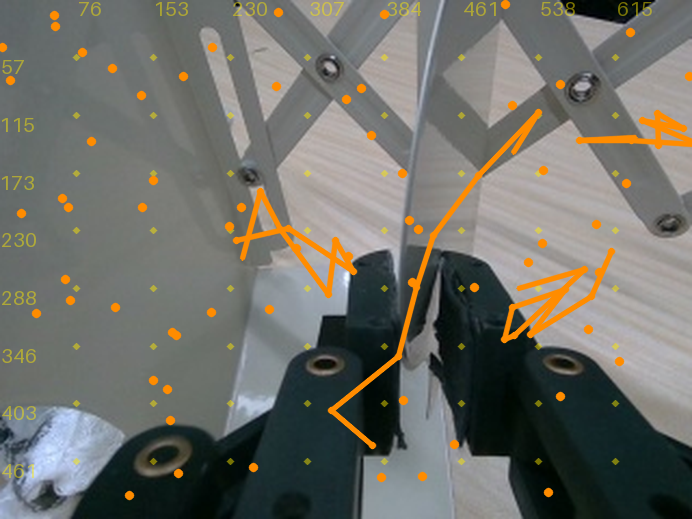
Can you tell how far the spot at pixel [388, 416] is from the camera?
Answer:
7.7 centimeters.
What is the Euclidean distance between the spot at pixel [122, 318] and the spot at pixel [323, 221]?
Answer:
12.2 centimeters.
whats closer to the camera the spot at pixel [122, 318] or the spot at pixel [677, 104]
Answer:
The spot at pixel [122, 318].
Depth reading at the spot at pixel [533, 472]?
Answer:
7.0 centimeters.
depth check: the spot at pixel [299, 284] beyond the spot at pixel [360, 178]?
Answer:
No.
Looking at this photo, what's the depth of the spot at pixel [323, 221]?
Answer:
25.6 centimeters.
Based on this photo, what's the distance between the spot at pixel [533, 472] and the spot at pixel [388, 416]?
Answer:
2.4 centimeters.
